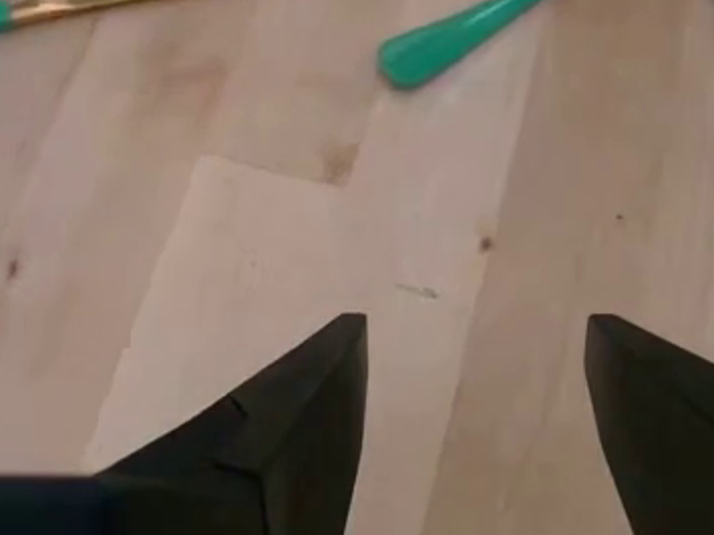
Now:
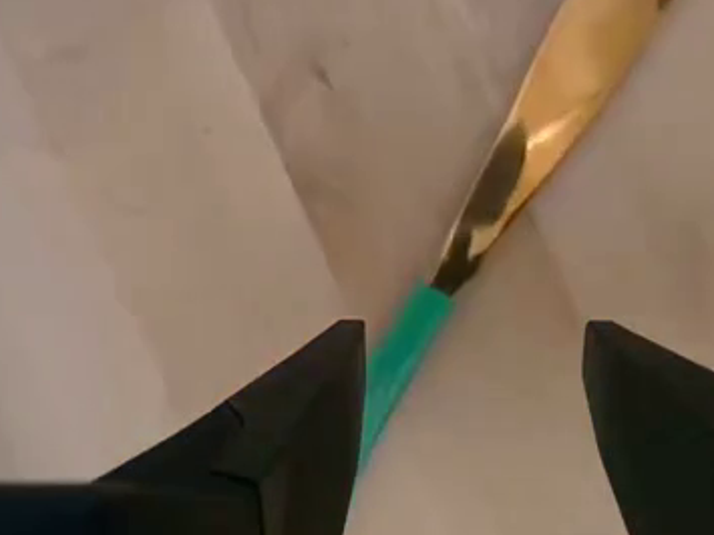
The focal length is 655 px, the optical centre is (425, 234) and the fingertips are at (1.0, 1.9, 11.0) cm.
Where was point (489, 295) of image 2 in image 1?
[34, 38]
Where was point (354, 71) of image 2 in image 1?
out of view
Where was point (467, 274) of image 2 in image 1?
[36, 21]
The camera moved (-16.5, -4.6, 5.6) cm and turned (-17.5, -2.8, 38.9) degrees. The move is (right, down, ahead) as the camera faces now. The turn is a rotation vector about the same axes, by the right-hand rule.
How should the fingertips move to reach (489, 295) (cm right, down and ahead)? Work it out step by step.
In image 1: (34, 38)
Lens distortion: small
With the camera's turn undone = (34, 38) rotated by (17.5, 2.8, -38.9) degrees = (-56, 132)
Parallax in x = -56 - 489 = -545 px
Pixels from centre = -56 - 425 = -481 px
Depth = (focal length * move right - pixels from centre * move ahead) / parallax = (655 * (-16.5) - (-481) * 5.6) / (-545) = (-10807.5 - (-2693.6)) / (-545) = -8113.9 / (-545) = 14.9 cm
Right of the camera = (x - centre x) * depth / focal length = (489 - 425) * 14.9 / 655 = 1.5 cm
Down from the camera = (y - centre y) * depth / focal length = (295 - 234) * 14.9 / 655 = 1.4 cm
From the fingertips = (right, down, depth) - fingertips = (1.5, 1.4, 14.9) - (1.0, 1.9, 11.0) = (0.5, -0.5, 3.9) cm
Between the fingers? no
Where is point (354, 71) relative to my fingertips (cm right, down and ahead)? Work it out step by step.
In image 1: out of view, so can't triangulate
Estimated depth ~ 14.6 cm
Right of the camera = (x - centre x) * depth / focal length = (354 - 425) * 14.6 / 655 = -1.6 cm
Down from the camera = (y - centre y) * depth / focal length = (71 - 234) * 14.6 / 655 = -3.6 cm
From the fingertips = (right, down, depth) - fingertips = (-1.6, -3.6, 14.6) - (1.0, 1.9, 11.0) = (-2.6, -5.5, 3.6) cm
Between the fingers? no
